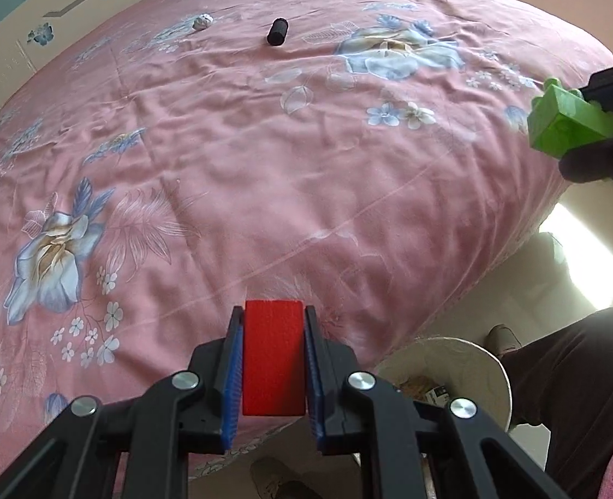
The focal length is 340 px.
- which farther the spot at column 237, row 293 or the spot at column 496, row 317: spot at column 496, row 317
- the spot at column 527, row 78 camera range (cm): 36
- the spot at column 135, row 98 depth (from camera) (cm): 58
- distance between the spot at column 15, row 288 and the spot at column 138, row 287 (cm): 27
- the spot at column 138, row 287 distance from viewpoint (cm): 30
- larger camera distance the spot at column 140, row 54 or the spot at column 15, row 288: spot at column 140, row 54
